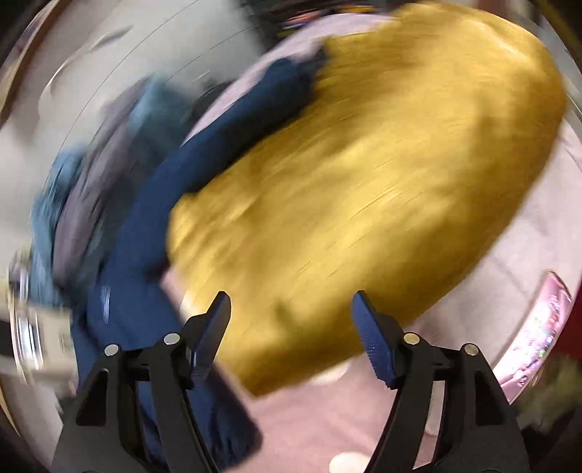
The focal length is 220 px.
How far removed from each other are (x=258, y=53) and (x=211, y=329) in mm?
1402

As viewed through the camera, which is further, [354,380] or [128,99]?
[128,99]

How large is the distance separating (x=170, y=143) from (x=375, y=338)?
38.34 inches

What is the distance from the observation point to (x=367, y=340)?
0.291 ft

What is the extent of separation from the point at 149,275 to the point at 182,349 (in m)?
0.34

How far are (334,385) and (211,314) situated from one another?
7.44 inches

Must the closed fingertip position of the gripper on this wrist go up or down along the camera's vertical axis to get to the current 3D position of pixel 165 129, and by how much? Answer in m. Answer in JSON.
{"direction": "up", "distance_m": 0.467}

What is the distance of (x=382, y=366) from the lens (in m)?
0.07

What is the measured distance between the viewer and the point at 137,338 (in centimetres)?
30.1

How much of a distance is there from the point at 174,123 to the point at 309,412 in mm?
1003

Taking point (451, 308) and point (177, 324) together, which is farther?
point (177, 324)

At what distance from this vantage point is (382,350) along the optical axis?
0.07 metres

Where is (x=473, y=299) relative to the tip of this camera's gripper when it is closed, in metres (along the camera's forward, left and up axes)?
(0.012, -0.160, -0.019)

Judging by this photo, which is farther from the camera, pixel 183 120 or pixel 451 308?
pixel 183 120

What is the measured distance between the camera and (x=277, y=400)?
219 millimetres

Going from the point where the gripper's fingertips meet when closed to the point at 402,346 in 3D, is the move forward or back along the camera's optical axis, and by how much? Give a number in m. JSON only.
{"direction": "back", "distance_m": 0.060}

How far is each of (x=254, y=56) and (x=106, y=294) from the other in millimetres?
1337

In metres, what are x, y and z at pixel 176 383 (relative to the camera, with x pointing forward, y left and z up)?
(0.050, 0.034, -0.044)

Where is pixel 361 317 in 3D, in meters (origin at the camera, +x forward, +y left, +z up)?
(0.099, -0.034, -0.039)

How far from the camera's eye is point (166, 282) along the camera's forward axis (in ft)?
1.07

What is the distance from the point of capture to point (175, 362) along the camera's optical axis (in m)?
0.06

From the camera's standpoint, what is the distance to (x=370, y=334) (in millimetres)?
86

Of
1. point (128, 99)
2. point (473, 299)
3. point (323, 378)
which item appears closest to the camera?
point (473, 299)

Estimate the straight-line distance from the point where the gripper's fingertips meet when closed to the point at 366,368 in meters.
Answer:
0.14

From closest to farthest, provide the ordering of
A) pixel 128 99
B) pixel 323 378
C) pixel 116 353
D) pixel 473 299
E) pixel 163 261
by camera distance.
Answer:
pixel 116 353 < pixel 473 299 < pixel 323 378 < pixel 163 261 < pixel 128 99

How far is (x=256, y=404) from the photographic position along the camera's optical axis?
225mm

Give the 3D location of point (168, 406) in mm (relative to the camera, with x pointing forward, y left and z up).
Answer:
(41, 33, -46)
